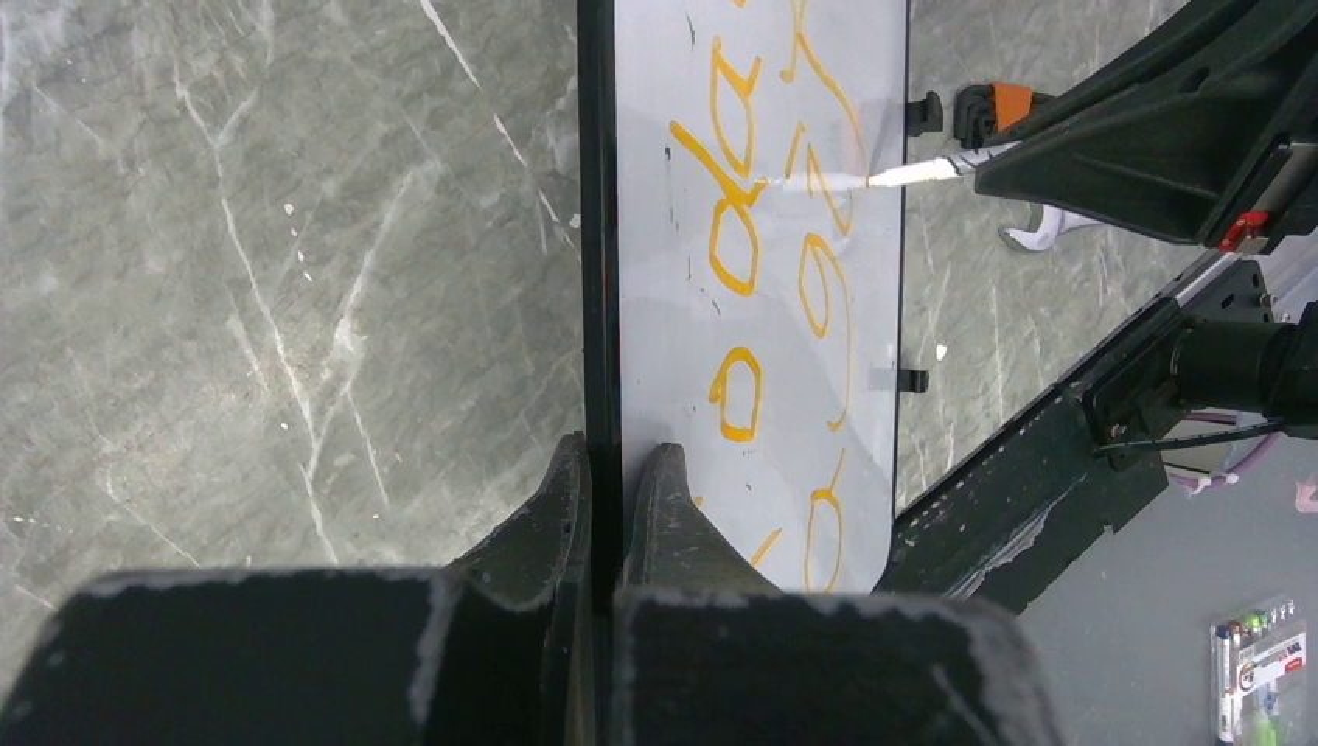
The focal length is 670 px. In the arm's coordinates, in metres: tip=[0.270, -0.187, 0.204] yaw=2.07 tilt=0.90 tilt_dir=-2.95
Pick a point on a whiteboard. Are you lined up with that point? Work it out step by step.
Whiteboard: at (762, 81)
Spot straight below the gripper: (508, 395)
Offset right in the picture: about 0.046 m
Offset up in the picture: about 0.098 m
Picture right, in the arm's axes = (cos(yaw), sin(yaw)) = (cos(2.07), sin(2.07)) = (-0.479, 0.878)
Picture up, in the arm's axes = (-sin(yaw), cos(yaw)) = (-0.878, -0.479)
Move = offset right * picture right + offset up * picture up = 0.046 * (-0.479, 0.878) + 0.098 * (-0.878, -0.479) = (-0.108, -0.007) m
Goal = tip + move = (0.270, -0.187) + (-0.108, -0.007) = (0.162, -0.194) m
Length of the move = sqrt((-0.108)^2 + (-0.007)^2) = 0.108 m
Lined up (within 0.02 m)? 0.108 >= 0.02, so no
